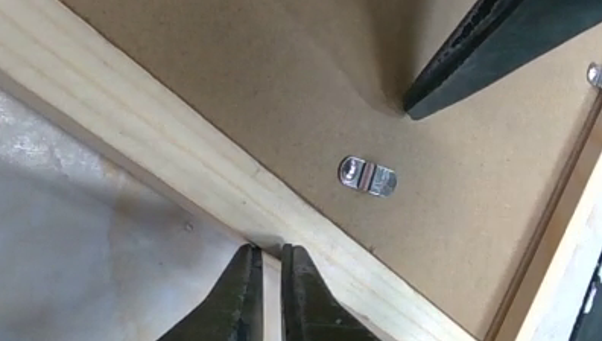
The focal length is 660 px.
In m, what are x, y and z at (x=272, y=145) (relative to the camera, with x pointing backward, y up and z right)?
(-0.156, 0.006, -0.007)

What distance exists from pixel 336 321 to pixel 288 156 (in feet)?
0.218

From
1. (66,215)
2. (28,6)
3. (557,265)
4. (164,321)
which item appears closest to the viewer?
(28,6)

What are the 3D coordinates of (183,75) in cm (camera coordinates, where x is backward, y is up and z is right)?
(-13.5, 2.0, -2.4)

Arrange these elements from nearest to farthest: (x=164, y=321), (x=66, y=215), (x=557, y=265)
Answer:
(x=66, y=215), (x=164, y=321), (x=557, y=265)

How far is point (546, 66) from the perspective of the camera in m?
0.236

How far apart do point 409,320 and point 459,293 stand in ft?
0.137

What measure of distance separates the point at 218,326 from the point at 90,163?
55mm

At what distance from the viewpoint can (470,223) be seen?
22.2cm

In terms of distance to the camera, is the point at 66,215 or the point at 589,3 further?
the point at 589,3

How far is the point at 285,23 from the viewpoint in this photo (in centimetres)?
15.1

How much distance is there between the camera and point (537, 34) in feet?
0.541

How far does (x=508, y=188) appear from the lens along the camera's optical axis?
0.235 meters

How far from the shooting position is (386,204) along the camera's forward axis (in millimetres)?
190

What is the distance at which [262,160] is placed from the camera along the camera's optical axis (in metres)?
0.154

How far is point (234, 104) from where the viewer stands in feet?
0.478

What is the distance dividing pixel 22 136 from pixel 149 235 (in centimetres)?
3.8

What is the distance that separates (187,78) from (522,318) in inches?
6.54

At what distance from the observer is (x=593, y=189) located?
262 mm

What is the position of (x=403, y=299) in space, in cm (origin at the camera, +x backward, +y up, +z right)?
(-18.7, -3.6, 2.9)

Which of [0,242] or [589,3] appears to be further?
[589,3]

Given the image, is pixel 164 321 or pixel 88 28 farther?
pixel 164 321

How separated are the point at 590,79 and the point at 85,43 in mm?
209
